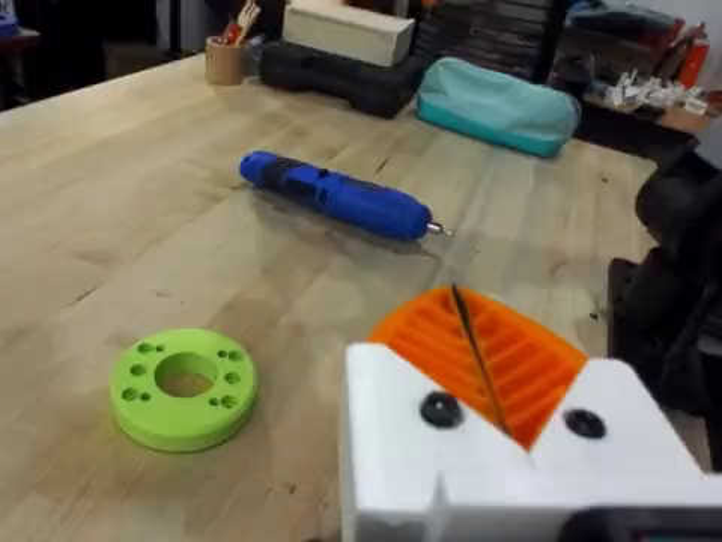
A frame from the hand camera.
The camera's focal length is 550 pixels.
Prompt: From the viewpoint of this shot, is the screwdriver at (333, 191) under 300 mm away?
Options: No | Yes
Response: No

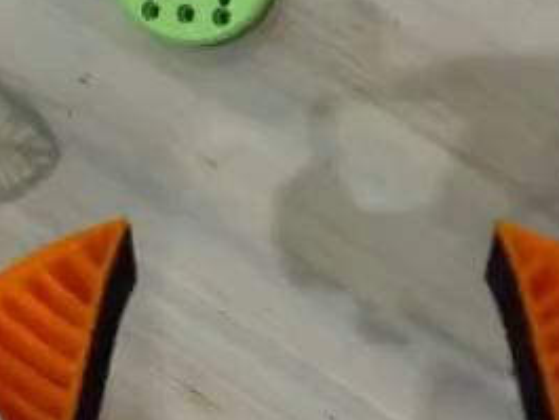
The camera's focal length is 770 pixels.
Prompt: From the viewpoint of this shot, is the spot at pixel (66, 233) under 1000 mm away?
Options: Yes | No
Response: Yes

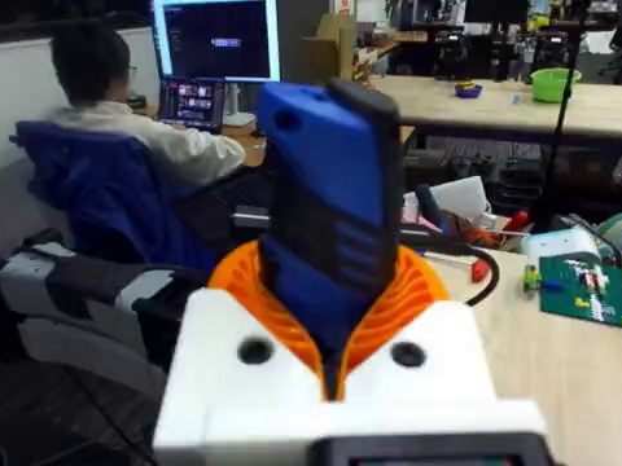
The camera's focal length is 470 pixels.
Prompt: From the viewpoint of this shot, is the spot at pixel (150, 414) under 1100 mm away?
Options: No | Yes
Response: No

